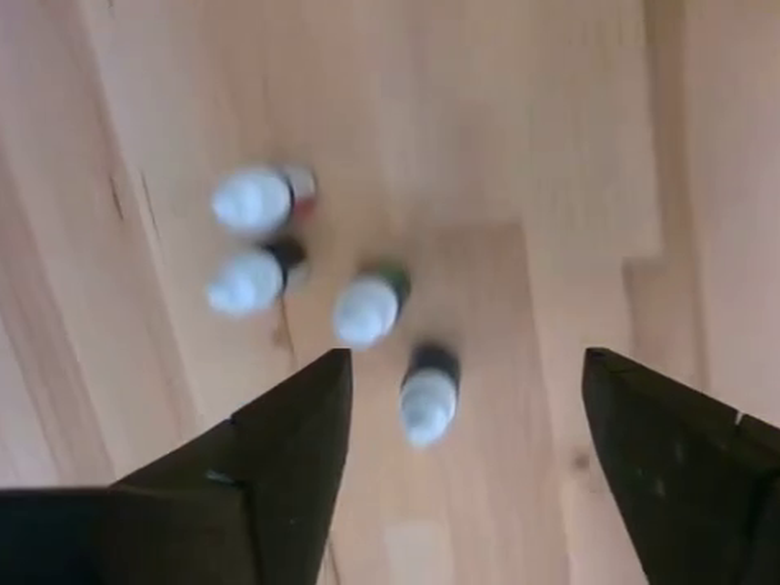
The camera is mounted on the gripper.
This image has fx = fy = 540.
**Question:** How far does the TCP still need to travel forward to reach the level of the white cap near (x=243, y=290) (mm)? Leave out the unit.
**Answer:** 43

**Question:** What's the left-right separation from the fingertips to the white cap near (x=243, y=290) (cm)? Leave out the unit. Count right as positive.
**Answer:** -6.2

